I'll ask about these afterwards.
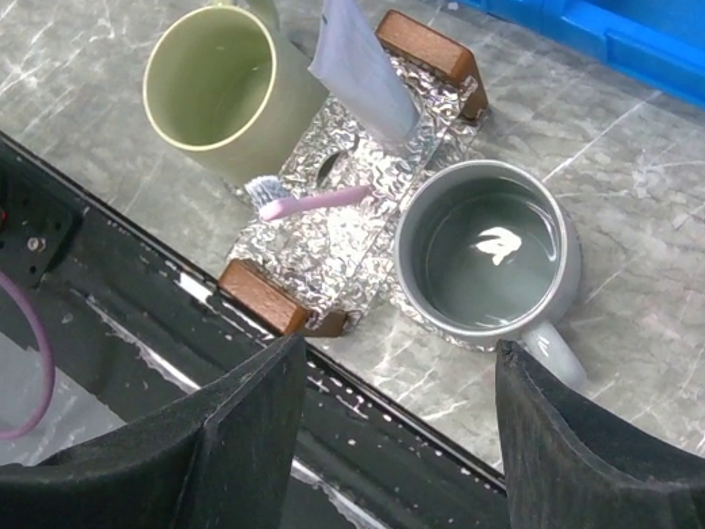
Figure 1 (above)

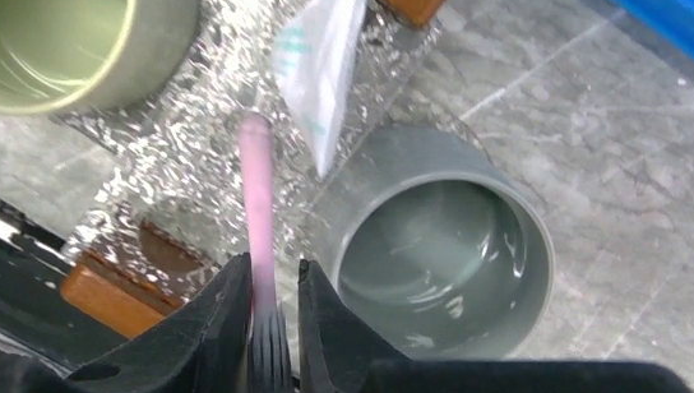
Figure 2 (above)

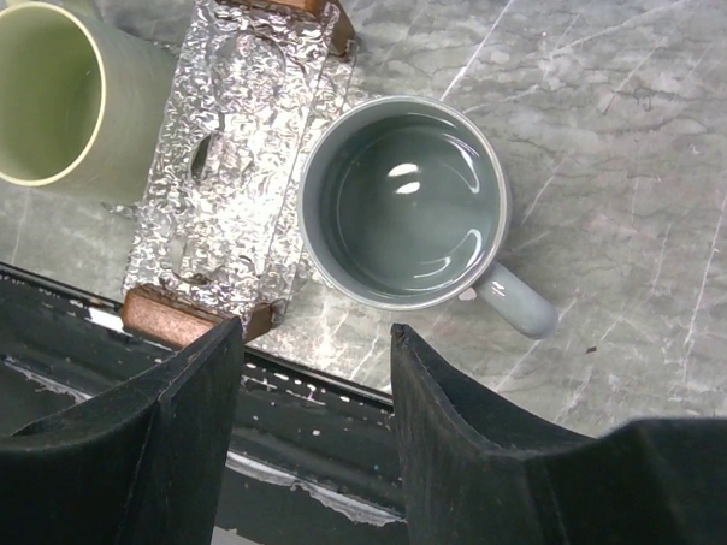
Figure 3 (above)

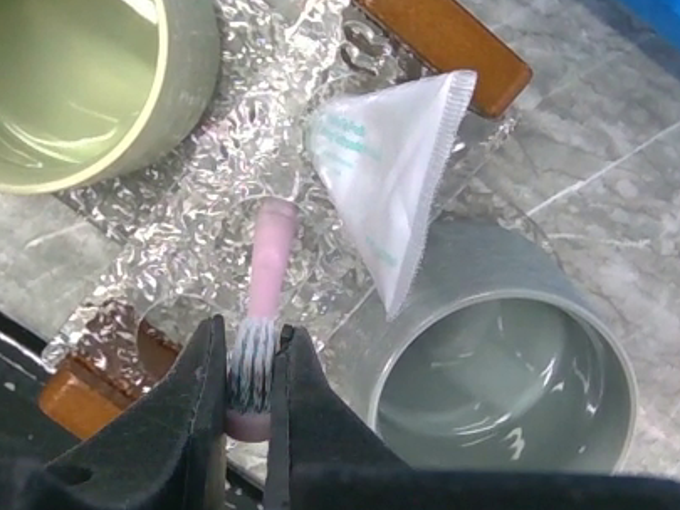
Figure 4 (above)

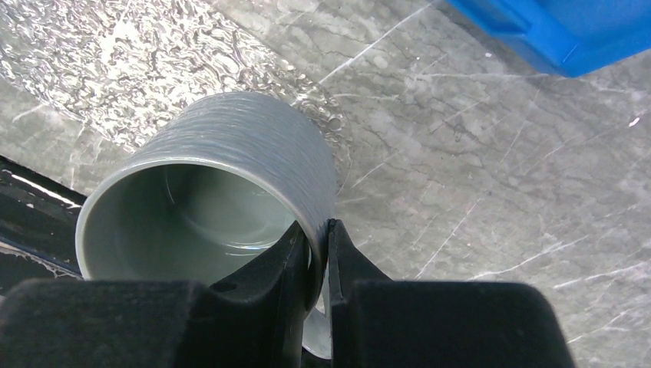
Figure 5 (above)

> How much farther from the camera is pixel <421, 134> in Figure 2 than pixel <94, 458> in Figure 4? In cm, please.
18.9
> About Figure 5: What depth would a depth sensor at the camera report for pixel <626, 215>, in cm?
28.0
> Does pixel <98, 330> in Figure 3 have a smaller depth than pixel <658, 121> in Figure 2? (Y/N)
N
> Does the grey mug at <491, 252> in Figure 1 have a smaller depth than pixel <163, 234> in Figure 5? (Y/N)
N
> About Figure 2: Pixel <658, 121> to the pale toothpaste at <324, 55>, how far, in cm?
24.8
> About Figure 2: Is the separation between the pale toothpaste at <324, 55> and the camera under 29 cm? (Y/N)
Y
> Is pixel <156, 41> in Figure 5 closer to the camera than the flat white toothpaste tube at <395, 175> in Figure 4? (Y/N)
N
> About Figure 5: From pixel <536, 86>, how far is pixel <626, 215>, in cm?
14.8
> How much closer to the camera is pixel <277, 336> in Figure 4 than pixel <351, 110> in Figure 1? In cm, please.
15.6
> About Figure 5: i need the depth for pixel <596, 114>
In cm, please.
24.5
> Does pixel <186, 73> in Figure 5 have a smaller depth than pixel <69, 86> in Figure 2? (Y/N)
Y
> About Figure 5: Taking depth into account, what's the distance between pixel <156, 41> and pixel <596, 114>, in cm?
31.4
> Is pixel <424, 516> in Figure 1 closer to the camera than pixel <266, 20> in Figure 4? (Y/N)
N
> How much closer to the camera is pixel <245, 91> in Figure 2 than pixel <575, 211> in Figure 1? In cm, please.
14.6
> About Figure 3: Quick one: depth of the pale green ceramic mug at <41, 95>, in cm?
30.2
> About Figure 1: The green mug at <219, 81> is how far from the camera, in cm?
42.9
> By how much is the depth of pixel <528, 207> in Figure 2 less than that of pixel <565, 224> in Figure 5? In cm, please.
6.4
